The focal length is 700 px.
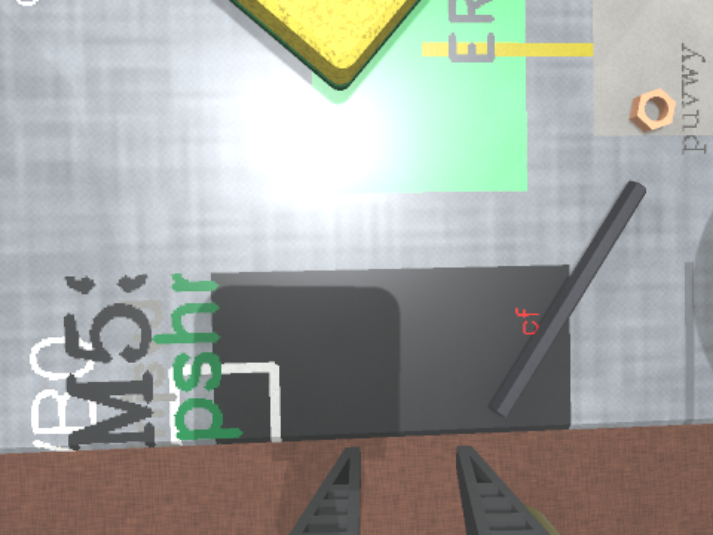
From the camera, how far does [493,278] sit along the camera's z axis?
0.608 feet

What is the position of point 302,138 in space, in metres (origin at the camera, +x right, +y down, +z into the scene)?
(-0.014, -0.033, 0.181)

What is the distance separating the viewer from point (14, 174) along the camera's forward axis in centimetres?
17.8

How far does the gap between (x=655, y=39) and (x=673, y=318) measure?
0.076m

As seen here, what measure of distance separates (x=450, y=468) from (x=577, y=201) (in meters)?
0.743

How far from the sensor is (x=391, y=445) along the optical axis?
0.870 m

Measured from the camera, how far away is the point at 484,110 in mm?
184

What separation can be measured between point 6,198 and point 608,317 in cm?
16.0

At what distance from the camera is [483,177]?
0.184 metres

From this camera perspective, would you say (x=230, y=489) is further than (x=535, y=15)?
Yes

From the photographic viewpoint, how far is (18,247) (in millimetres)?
179

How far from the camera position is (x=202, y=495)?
0.859 m

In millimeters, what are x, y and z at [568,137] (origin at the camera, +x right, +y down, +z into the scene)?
(57, -35, 185)

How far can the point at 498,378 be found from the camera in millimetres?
186

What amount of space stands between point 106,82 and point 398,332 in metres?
0.098

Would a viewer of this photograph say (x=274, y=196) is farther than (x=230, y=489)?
No
